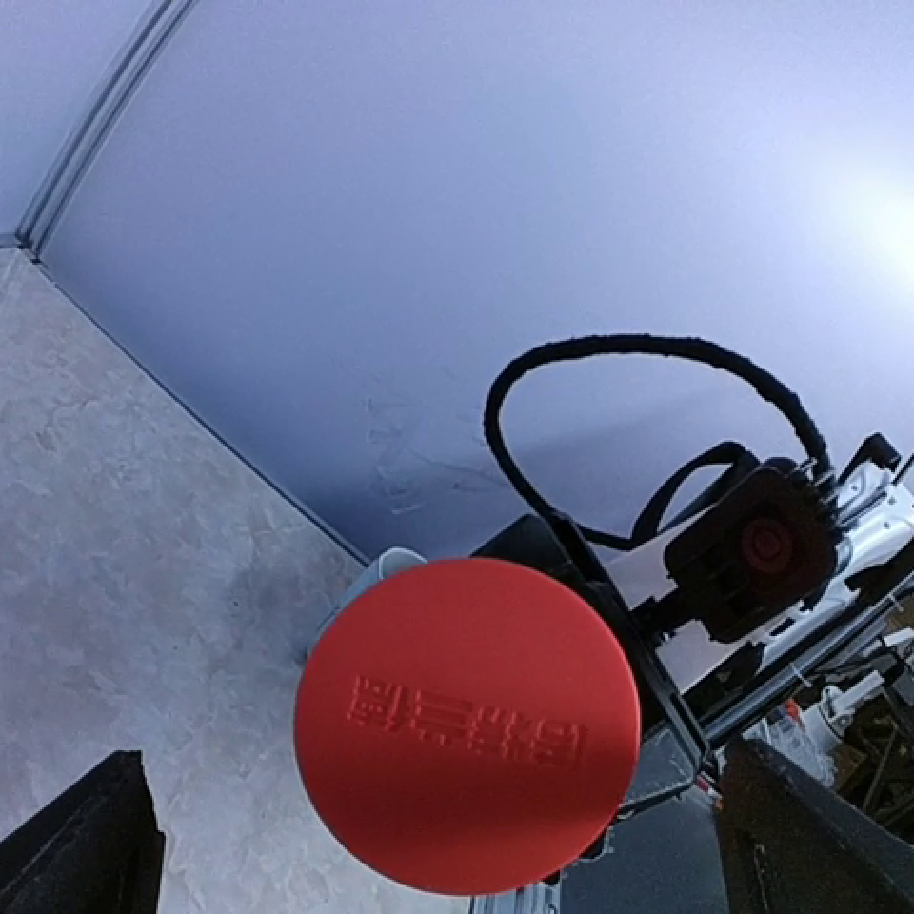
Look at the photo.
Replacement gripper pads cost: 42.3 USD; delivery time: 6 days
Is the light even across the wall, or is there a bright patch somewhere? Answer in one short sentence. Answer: There is a bright glare on the wall at the right side of the photo.
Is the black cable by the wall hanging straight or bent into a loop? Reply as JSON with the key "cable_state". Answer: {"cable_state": "bent into a loop"}
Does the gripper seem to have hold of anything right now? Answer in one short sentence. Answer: No, its jaws are wide apart and don't appear to be gripping anything.
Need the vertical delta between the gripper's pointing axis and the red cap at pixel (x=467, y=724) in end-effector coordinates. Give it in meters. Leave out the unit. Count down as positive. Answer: -0.014
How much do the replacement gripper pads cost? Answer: 42.3 USD
